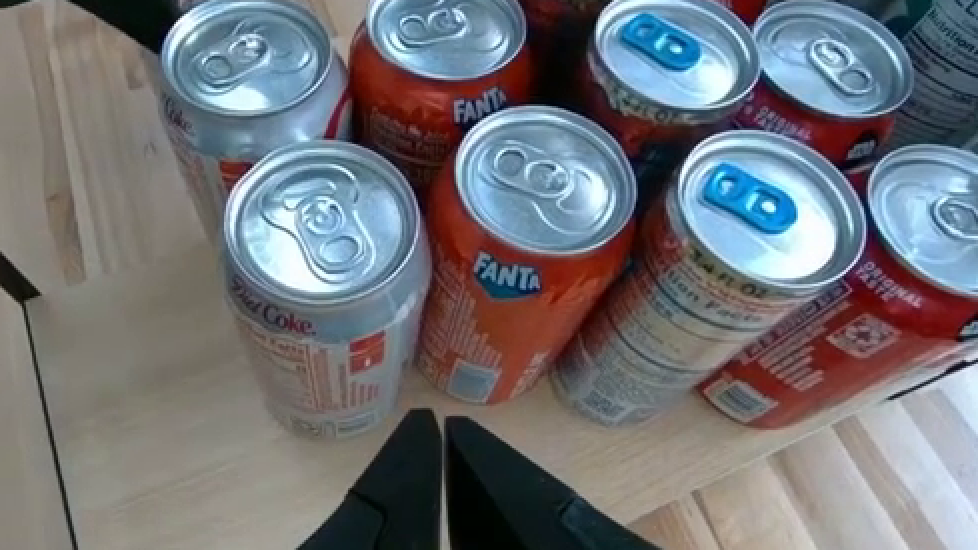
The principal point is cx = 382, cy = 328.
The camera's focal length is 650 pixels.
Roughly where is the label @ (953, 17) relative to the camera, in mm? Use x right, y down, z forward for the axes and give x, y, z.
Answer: 183, -102, 211
